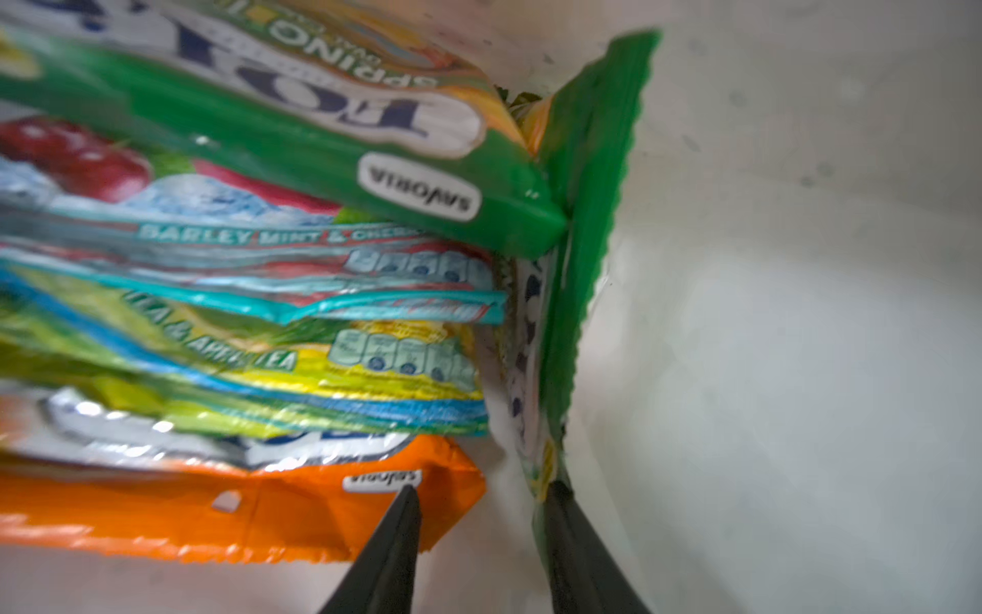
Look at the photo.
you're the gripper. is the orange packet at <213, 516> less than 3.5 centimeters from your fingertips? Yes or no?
No.
